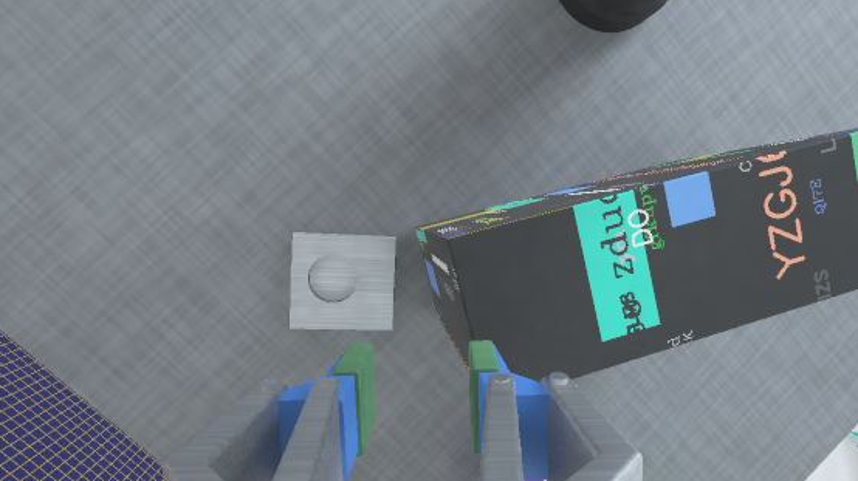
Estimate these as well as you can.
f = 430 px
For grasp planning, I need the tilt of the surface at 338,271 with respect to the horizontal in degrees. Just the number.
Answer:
0
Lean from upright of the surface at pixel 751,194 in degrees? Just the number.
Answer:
90
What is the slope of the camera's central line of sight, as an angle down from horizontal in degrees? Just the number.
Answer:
83
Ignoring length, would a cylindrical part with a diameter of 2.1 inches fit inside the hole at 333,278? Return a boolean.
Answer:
False
